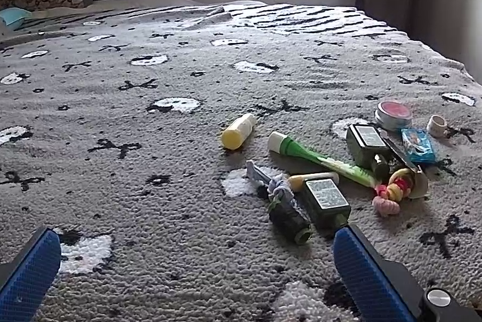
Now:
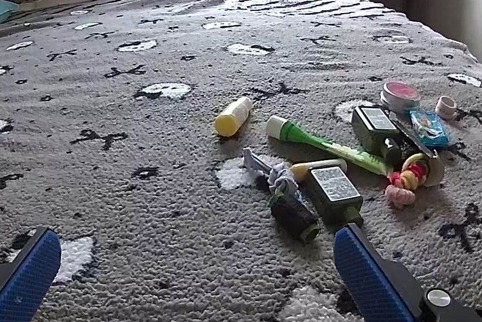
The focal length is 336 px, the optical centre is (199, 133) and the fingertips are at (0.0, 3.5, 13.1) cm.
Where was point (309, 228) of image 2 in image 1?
[302, 232]
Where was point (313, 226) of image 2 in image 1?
[305, 230]
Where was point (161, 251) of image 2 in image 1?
[173, 248]
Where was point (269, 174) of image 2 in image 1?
[269, 184]
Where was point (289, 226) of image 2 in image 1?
[285, 230]
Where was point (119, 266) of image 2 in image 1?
[136, 260]
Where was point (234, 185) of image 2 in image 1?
[237, 193]
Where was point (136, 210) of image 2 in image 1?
[150, 212]
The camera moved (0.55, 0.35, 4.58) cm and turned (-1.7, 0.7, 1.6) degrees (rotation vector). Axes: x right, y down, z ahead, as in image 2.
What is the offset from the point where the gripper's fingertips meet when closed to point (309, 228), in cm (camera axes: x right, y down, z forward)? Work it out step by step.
Same point in image 1: (302, 232)
Lens distortion: too large to triangulate
Depth by eye ≈ 27.5 cm
Right of the camera ≈ 9.6 cm
Down from the camera ≈ 8.3 cm
From the fingertips = (right, down, depth) − fingertips = (9.6, 8.3, 27.5) − (0.0, 3.5, 13.1) = (9.6, 4.8, 14.4) cm
Between the fingers? no
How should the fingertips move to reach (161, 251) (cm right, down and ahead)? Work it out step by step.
Same point in image 1: (173, 248)
Lens distortion: small
Without the rotation = (173, 248) rotated by (1.7, -0.7, -1.6) degrees = (172, 238)
Shift in y = 238 − 251 = -13 px
Pixels from centre = 238 − 133 = 105 px
Depth = (focal length × move down − pixels from centre × move ahead) ÷ shift = (336 × 0.35 − 105 × 4.58) ÷ (-13) = (117.6 − 480.9) ÷ (-13) = -363.3 ÷ (-13) = 27.9 cm
Right of the camera ≈ -3.3 cm
Down from the camera ≈ 10.2 cm
From the fingertips = (right, down, depth) − fingertips = (-3.3, 10.2, 27.9) − (0.0, 3.5, 13.1) = (-3.3, 6.7, 14.8) cm
Between the fingers? no
